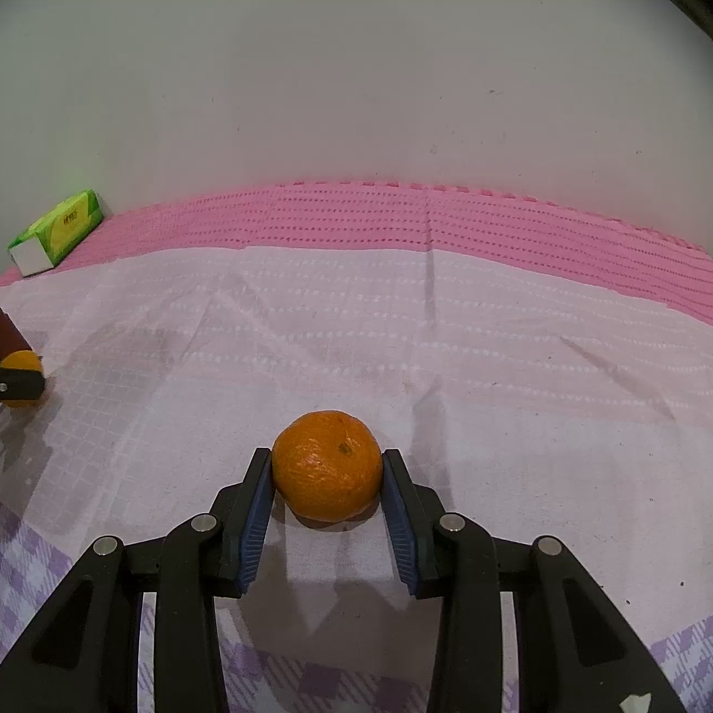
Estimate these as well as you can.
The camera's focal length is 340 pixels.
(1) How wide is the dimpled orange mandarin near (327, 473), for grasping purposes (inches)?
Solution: 1.4 in
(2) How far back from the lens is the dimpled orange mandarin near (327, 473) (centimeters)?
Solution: 10.1 cm
